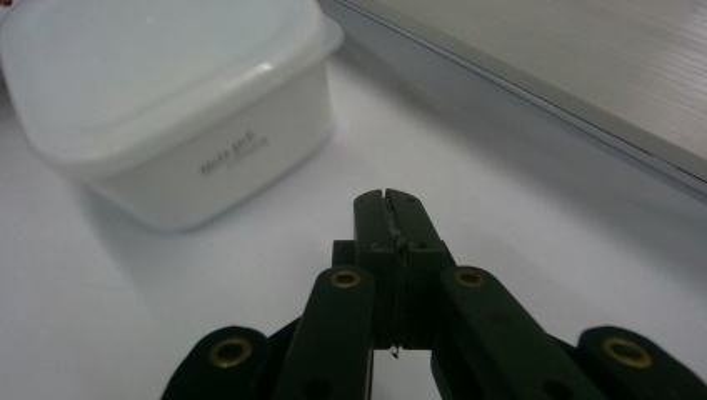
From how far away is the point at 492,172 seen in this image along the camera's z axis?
167 mm

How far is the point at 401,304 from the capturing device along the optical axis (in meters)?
0.078

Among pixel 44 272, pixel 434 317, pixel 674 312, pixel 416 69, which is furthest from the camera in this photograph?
pixel 416 69

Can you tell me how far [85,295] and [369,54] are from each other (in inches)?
7.48

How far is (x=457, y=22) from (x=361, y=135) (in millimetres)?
87

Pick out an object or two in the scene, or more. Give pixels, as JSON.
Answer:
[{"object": "container", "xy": [165, 107]}]

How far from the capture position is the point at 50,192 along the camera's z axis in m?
0.187

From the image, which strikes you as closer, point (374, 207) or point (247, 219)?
point (374, 207)

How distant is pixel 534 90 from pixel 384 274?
147 millimetres

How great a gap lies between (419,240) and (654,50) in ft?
0.597

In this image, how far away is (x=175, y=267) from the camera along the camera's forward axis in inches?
6.26

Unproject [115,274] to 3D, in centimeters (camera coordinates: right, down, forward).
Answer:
(-10.5, 3.3, 16.0)

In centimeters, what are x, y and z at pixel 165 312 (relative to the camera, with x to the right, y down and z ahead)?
(-7.7, 4.7, 14.9)

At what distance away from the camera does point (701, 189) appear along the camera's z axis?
0.149 m

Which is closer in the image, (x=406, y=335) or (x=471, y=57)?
(x=406, y=335)

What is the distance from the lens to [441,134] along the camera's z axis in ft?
0.595

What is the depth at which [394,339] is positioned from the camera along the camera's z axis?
3.09 inches

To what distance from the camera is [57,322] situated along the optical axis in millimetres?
151
